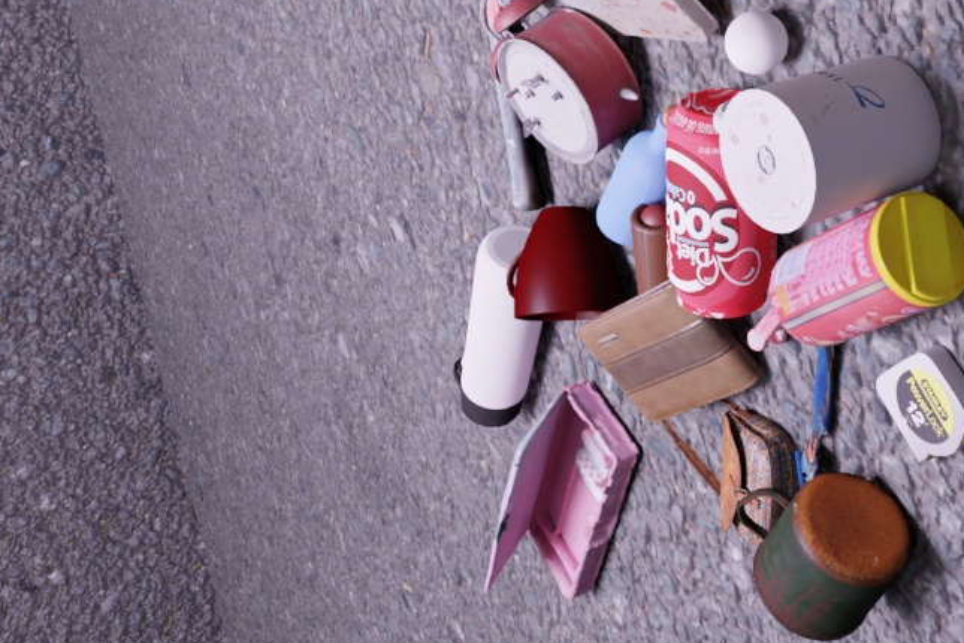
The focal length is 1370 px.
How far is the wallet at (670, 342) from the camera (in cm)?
101.3
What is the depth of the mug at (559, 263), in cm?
113.1
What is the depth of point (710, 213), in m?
0.879
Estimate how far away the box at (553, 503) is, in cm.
124.0
